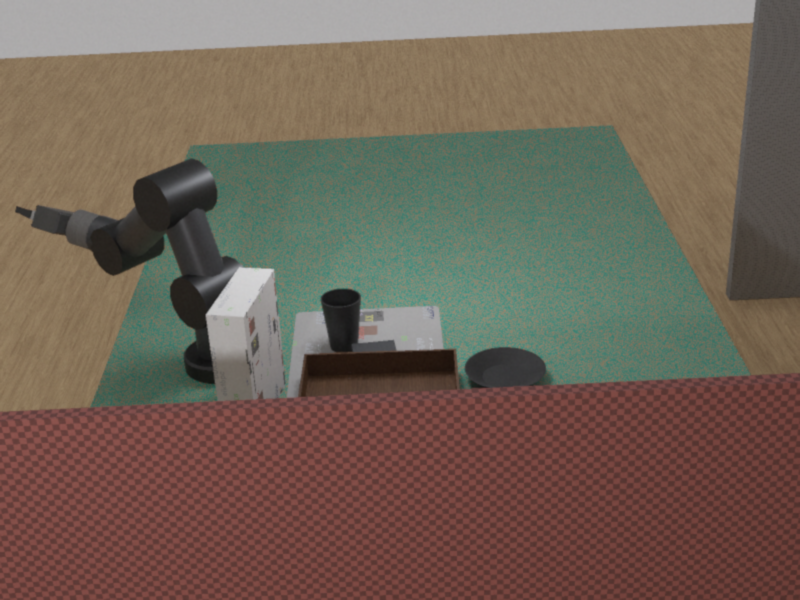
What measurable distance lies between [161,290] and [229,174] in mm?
638

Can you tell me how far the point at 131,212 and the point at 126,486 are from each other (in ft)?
2.950

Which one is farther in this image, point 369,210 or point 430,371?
point 369,210

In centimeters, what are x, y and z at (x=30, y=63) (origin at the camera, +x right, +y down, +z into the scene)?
(-195.6, -125.2, 616.0)

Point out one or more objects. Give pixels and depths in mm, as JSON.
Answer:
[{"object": "plate", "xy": [505, 367], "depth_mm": 2075}]

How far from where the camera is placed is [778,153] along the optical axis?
331.6 centimetres

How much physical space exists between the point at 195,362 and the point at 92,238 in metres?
0.391

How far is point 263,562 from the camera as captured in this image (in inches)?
55.16

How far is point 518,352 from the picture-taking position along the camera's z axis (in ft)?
6.862

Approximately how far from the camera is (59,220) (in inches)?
89.55

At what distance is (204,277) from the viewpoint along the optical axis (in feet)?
6.587

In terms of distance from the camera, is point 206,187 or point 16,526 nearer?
point 16,526

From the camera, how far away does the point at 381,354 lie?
2056 mm

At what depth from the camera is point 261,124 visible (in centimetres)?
514.7

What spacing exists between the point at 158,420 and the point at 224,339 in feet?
1.772

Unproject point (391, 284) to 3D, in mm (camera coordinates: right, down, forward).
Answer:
(-17, -32, 2388)

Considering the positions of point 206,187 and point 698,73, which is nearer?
point 206,187

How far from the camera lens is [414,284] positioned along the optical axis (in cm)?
238.4
